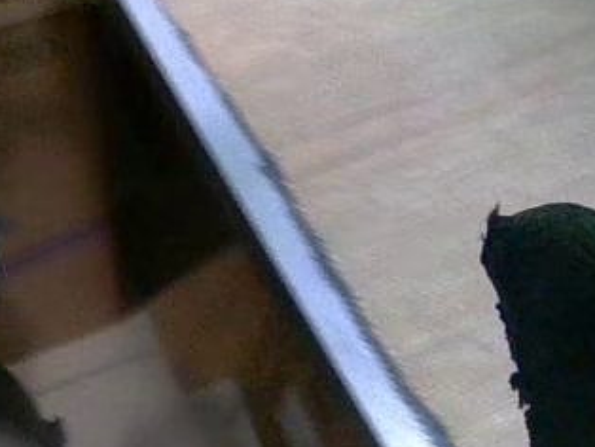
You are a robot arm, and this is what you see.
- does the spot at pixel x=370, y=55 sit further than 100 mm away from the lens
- Yes
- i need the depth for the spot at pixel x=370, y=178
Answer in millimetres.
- Roughly 232 mm from the viewpoint.
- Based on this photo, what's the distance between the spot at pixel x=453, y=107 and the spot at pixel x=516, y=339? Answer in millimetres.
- I'd say 164 mm.
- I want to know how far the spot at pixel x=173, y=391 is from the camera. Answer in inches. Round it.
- Depth: 34 in.
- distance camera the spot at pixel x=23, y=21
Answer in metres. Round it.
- Around 0.48 m.
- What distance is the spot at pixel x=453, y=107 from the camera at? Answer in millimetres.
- I'd estimate 250 mm.
